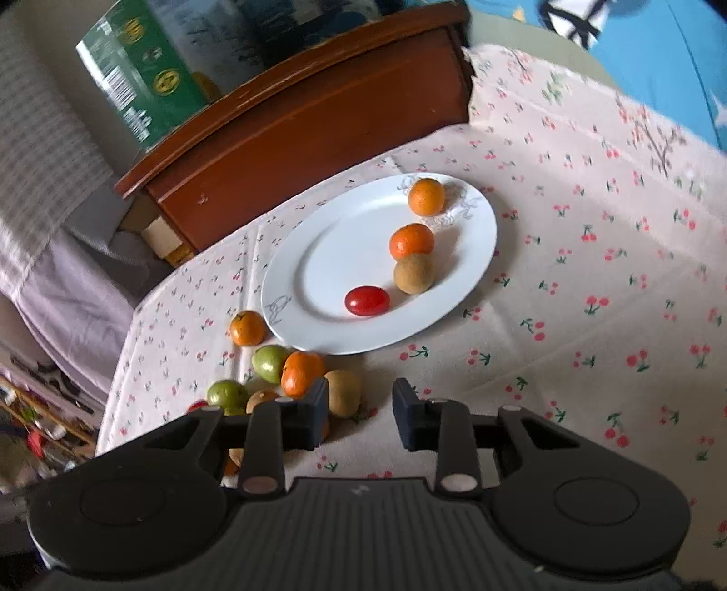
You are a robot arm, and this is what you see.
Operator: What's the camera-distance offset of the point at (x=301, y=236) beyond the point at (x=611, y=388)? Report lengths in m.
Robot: 0.200 m
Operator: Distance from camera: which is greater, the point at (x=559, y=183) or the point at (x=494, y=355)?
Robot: The point at (x=559, y=183)
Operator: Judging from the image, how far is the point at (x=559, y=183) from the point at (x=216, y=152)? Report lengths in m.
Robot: 0.377 m
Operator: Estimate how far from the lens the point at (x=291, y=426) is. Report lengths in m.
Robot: 0.095 m
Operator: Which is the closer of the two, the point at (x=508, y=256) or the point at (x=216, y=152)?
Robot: The point at (x=508, y=256)
